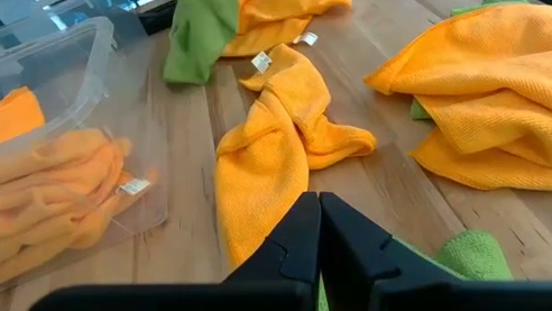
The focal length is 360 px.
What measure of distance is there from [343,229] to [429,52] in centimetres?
32.0

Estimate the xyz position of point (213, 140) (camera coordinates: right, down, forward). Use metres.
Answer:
(-0.071, -0.017, 0.421)

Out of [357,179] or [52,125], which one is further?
[357,179]

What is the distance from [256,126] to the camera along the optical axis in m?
0.341

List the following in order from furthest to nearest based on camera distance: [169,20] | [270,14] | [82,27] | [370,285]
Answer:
1. [169,20]
2. [270,14]
3. [82,27]
4. [370,285]

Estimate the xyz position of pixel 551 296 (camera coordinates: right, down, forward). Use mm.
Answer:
(27, 14, 34)

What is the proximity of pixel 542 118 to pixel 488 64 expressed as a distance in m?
0.079

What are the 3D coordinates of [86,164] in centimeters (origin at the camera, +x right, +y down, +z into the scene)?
(-15.9, 0.7, 31.2)

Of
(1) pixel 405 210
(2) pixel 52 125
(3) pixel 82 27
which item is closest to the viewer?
(2) pixel 52 125

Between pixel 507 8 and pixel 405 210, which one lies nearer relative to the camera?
pixel 405 210

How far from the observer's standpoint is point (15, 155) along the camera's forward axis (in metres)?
0.242

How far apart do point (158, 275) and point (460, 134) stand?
274 millimetres

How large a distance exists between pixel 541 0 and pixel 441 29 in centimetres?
16.3

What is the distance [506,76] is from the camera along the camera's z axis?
26.8 cm

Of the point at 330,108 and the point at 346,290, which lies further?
the point at 330,108

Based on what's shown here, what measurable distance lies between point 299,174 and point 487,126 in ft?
0.484

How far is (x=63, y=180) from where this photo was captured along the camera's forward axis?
1.009 ft

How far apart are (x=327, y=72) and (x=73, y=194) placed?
29.7 centimetres

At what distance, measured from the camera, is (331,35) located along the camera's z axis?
19.31 inches

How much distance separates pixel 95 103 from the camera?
259 millimetres

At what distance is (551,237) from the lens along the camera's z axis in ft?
0.783

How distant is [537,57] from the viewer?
0.282 metres

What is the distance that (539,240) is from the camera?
0.240 m
